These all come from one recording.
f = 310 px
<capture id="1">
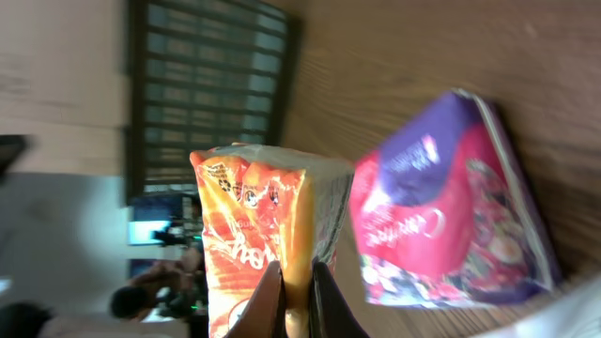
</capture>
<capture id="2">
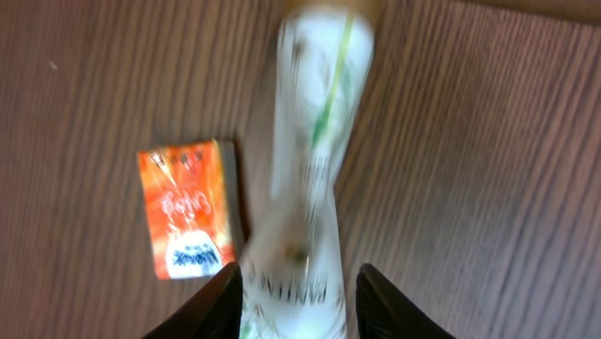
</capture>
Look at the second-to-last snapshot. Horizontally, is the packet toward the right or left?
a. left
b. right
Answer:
b
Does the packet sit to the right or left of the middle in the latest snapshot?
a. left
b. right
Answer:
a
